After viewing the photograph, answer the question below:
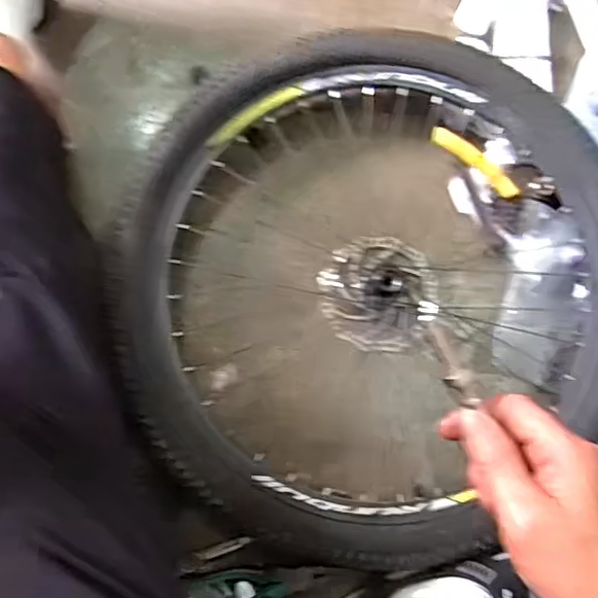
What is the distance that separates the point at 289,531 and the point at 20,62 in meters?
0.630

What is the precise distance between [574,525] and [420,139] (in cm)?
60.3

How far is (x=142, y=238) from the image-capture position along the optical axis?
0.743m

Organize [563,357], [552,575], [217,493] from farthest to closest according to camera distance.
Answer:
1. [563,357]
2. [217,493]
3. [552,575]

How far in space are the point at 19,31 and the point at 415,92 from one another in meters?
0.495

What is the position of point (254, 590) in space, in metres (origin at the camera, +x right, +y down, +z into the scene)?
(-0.053, 0.351, 0.735)

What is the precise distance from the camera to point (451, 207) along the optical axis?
0.837 metres

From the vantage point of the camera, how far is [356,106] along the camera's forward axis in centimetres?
80.8

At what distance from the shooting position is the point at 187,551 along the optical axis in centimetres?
74.6

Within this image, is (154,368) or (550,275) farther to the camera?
(550,275)

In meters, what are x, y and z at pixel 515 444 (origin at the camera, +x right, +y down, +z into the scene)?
(0.117, 0.079, 0.326)

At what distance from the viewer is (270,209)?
32.78 inches

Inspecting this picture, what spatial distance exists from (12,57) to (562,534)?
76.6 centimetres

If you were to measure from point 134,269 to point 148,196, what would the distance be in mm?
90

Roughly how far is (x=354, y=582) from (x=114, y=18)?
801 mm

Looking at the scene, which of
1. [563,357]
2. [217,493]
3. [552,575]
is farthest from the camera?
[563,357]

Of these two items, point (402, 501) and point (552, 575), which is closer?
point (552, 575)

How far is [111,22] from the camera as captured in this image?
0.875 m

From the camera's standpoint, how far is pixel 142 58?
0.877 meters

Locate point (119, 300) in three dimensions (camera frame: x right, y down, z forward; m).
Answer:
(-0.207, 0.003, 0.740)

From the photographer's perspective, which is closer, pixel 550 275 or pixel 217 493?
pixel 217 493

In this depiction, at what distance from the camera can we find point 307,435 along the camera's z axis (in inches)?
30.90

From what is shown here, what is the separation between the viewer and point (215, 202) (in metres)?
0.824
